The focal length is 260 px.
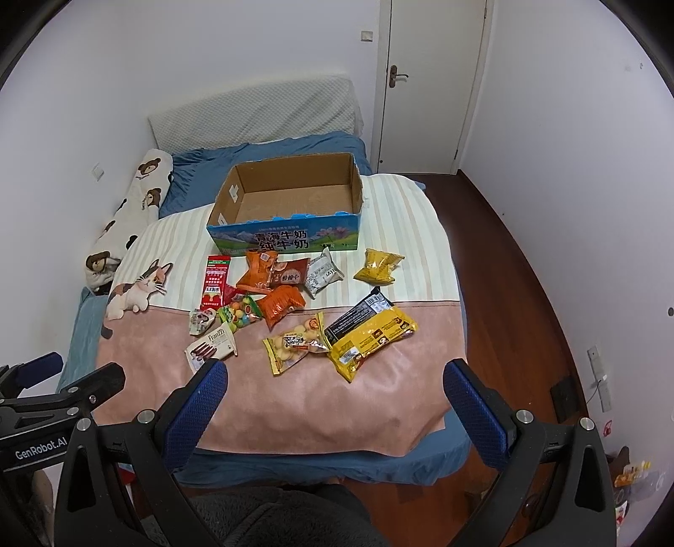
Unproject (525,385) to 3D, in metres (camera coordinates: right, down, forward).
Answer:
(0.988, 0.535, 1.018)

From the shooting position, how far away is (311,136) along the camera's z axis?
162.5 cm

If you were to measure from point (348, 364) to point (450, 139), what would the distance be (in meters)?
2.336

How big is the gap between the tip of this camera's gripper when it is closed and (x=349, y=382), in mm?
289

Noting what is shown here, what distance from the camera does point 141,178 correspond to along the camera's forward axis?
1.125m

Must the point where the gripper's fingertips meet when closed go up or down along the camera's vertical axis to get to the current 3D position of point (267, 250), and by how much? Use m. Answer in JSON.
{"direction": "up", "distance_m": 0.104}

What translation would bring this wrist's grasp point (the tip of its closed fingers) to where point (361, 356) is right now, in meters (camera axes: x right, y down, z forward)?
(0.038, 0.076, 0.262)

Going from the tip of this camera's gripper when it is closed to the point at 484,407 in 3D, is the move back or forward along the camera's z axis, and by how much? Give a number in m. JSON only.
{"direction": "back", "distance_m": 0.052}

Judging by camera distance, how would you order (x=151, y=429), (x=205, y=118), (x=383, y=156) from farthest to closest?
(x=383, y=156) > (x=205, y=118) > (x=151, y=429)

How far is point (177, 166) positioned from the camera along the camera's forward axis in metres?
1.378

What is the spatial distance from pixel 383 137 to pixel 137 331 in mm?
2115

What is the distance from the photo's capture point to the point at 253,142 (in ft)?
5.265

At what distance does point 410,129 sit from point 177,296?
6.912 ft

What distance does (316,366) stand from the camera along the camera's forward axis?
1.342 feet

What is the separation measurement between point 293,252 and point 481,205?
1.995 meters

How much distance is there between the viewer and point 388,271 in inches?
19.00

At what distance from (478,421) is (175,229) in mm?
749

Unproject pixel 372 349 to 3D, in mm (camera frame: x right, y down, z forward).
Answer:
(56, 102, 395)

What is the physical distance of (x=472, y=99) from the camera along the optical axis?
60.91 inches

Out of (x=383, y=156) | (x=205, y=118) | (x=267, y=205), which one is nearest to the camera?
(x=267, y=205)

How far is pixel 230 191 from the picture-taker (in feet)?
1.860

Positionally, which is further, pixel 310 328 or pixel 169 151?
pixel 169 151

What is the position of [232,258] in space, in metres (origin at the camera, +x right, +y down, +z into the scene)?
(-0.222, -0.053, 0.531)

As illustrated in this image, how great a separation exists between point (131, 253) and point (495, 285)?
5.793ft

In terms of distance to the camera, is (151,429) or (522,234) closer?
(151,429)

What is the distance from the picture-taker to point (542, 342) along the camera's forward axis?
3.787ft
